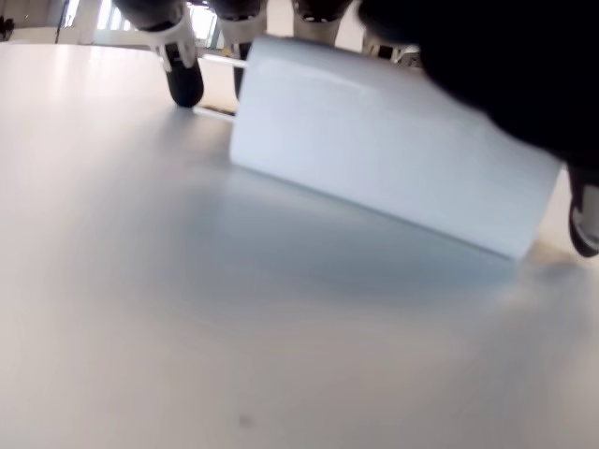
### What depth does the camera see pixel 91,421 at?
3.7 centimeters

